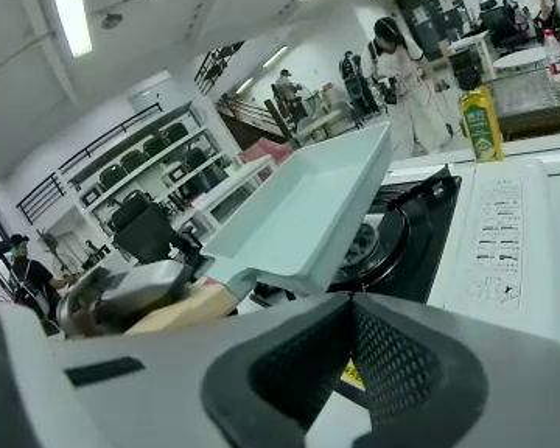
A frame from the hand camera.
Prompt: Estimate the distance that separates the pan at (301, 204) and the burner at (394, 234). Answer in centimeters.
Response: roughly 12 cm

Prompt: Is the burner at (394, 234) less than 10 cm out from the lens? Write 1 for yes and 0 for no.
Response: 0

Prompt: Could you estimate how far the pan at (301, 204) is from the camera? Answer in centimeters.
Response: roughly 30 cm

Prompt: Measure the straight-line distance from the point at (240, 129) to the point at (397, 223). Answer in centimeters.
Response: roughly 629 cm

Prompt: Find the distance between the point at (263, 24) and the camera. Answer in centimeters.
Response: roughly 380 cm

